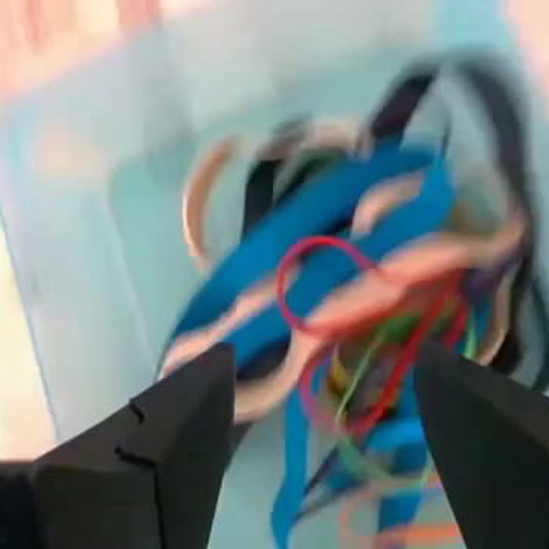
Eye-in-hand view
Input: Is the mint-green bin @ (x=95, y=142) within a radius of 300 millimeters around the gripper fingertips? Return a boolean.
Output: True
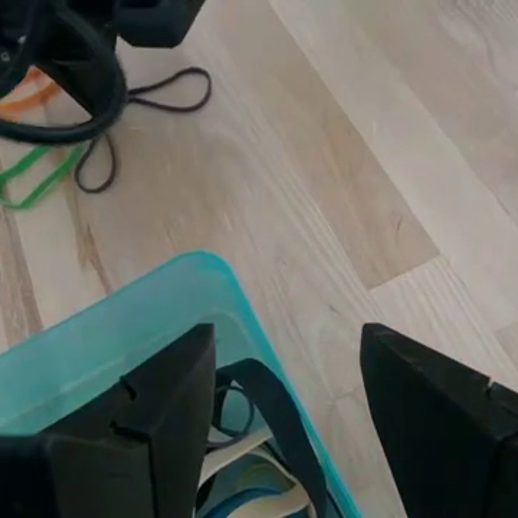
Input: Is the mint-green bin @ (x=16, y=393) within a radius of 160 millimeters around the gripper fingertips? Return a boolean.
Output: False
